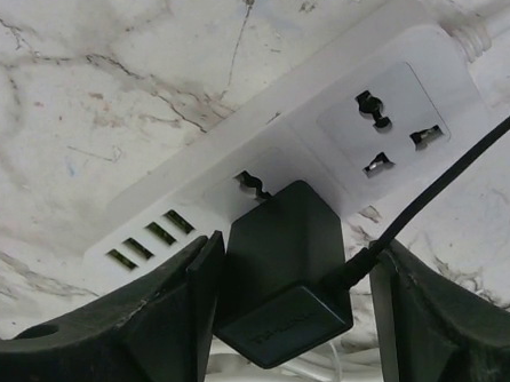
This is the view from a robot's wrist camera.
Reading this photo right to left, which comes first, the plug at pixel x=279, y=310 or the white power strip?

the white power strip

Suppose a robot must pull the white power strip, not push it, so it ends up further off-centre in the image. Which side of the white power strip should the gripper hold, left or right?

right

